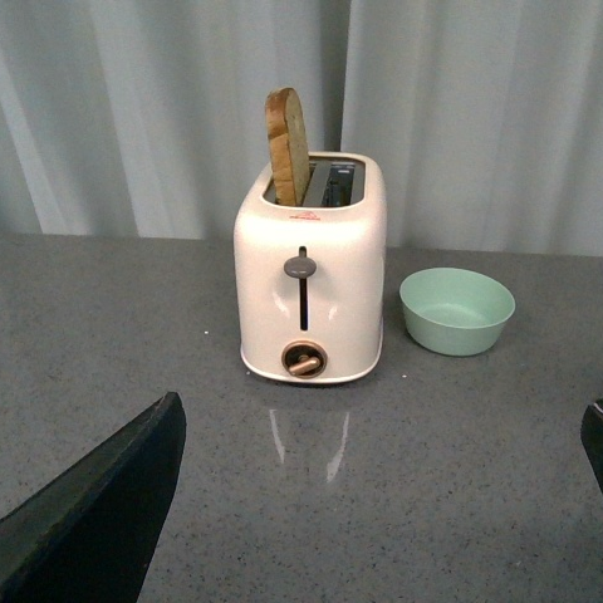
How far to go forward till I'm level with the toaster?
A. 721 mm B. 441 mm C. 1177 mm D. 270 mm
D. 270 mm
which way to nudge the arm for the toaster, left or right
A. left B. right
A. left
